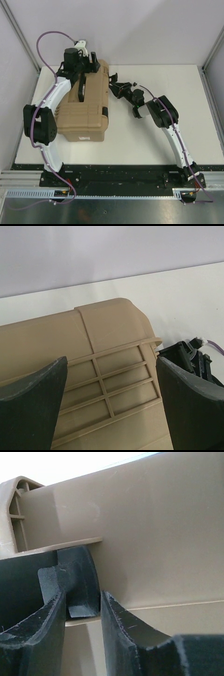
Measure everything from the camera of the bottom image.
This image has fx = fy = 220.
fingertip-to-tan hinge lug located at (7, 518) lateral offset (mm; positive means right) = -57
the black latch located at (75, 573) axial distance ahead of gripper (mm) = 10
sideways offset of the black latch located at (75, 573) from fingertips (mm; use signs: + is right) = -6
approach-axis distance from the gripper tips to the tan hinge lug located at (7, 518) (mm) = 52
